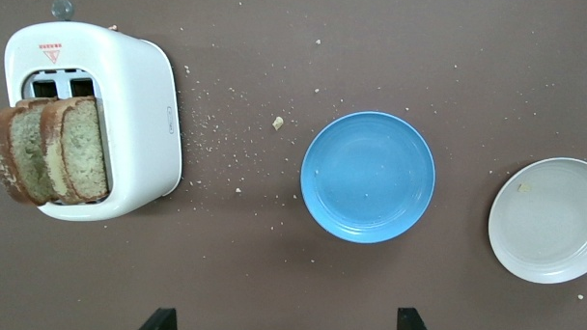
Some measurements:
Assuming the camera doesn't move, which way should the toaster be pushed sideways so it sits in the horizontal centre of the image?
right

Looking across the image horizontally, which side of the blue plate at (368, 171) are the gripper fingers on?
left

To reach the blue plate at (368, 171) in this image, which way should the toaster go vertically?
down

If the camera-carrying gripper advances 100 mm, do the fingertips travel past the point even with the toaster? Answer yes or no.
no

